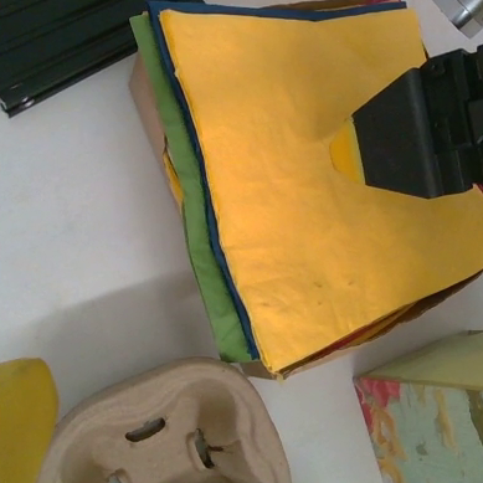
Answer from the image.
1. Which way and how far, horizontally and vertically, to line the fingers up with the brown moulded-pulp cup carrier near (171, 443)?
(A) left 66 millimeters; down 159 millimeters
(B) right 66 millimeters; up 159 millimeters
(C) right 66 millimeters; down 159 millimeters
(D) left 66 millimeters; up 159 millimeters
A
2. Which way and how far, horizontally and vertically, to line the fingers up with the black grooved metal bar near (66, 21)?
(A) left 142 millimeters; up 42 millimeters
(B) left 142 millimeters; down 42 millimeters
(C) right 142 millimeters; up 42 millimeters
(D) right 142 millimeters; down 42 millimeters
A
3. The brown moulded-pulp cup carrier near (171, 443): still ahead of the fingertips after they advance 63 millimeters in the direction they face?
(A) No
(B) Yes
B
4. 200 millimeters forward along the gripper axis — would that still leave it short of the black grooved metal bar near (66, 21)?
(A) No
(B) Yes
B
